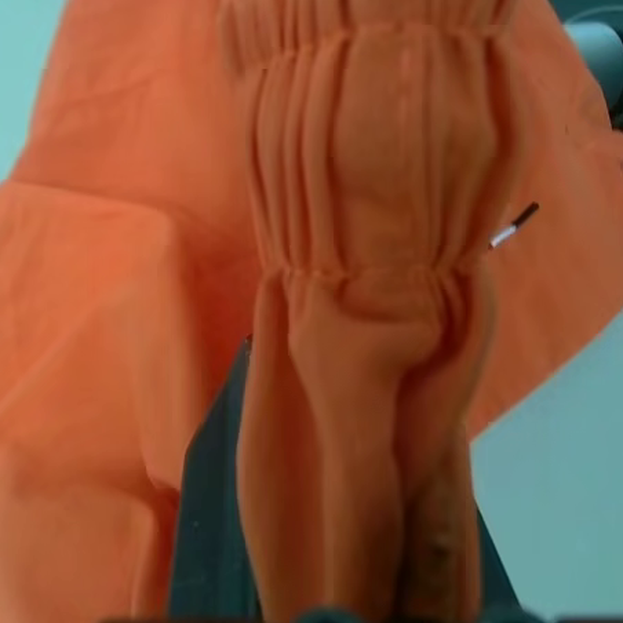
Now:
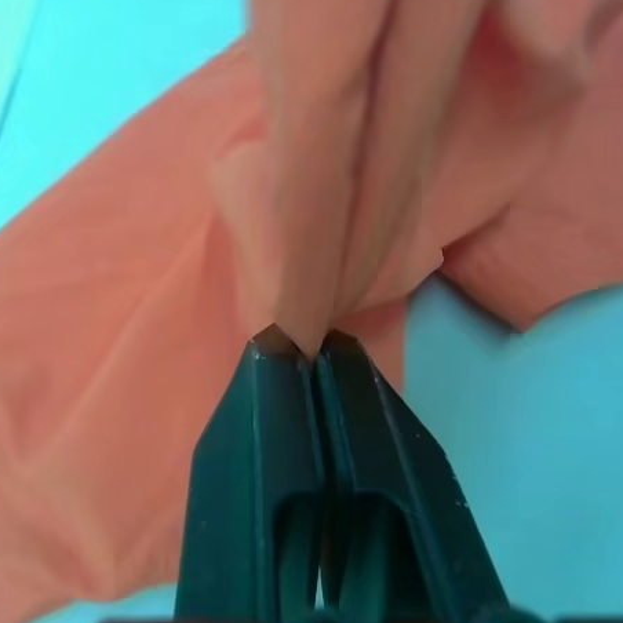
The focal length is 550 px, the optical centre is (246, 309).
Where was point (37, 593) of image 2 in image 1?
out of view
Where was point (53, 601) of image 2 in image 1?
out of view
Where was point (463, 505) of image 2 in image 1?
on the gripper
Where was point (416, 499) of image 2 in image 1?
on the gripper
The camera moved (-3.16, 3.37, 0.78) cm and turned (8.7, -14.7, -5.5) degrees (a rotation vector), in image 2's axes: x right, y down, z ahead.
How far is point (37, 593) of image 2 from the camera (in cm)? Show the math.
In image 1: out of view, so can't triangulate
Depth: about 15.2 cm
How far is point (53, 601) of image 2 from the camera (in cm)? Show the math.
In image 1: out of view, so can't triangulate
Depth: about 15.0 cm
